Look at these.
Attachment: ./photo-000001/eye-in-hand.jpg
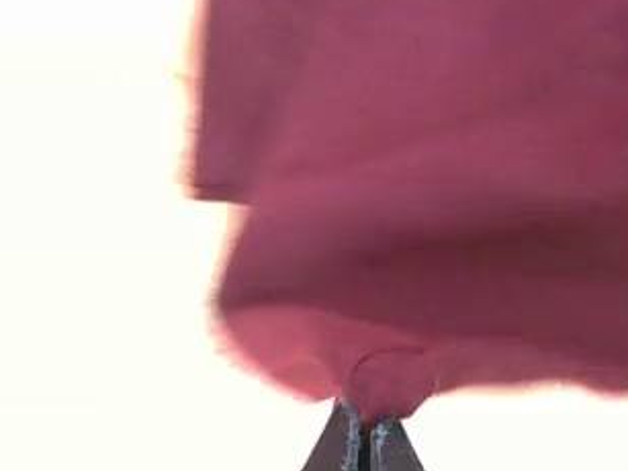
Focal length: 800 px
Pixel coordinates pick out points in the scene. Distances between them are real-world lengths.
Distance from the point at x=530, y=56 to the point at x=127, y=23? I get 6.2 inches.
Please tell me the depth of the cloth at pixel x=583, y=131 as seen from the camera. It's 11.2 inches away.
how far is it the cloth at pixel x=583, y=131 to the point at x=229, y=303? My estimate is 5.8 inches.
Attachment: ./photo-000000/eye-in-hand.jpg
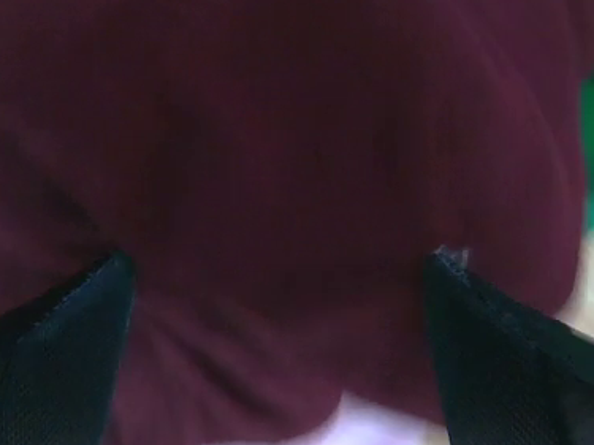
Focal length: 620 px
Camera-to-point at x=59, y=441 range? The camera is 4.0 inches from the point at x=59, y=441.
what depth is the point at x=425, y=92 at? The point at x=425, y=92 sits about 5.0 inches away.
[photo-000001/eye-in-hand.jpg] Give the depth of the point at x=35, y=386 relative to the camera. About 12.9 inches.
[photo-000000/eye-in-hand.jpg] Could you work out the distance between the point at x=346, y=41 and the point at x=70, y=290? roughly 2.9 inches
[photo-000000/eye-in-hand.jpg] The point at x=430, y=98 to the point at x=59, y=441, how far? About 3.7 inches apart.
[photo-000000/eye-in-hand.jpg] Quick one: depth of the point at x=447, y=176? It's 5.1 inches away.
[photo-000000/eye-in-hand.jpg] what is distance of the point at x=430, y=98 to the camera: Maybe 5.0 inches.
